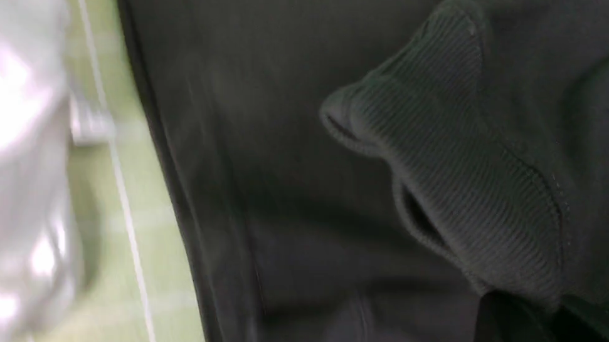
- At what distance from the camera does the spot at (245, 36) appear?
A: 40.1 cm B: 65.8 cm C: 24.4 cm
- C
- Any idea how far the spot at (156, 293) is from the spot at (164, 303)?
- 0.5 cm
- What is the distance between the camera and the spot at (164, 303)?
A: 23.8 cm B: 44.3 cm
- A
- In terms of distance from the camera, does the spot at (156, 293) exceed the spot at (9, 303)?
A: Yes B: No
- A
- the depth at the spot at (415, 332)?
A: 25.3 cm B: 44.9 cm C: 141.3 cm D: 79.6 cm
- A
- Along the viewing direction, how far away is the spot at (248, 192)?
A: 24.3 cm B: 13.5 cm C: 4.2 cm D: 7.5 cm
- A
- Estimate how far the spot at (245, 36) lies from the spot at (415, 332) in the physical scene.
A: 15.1 cm B: 22.0 cm
- A
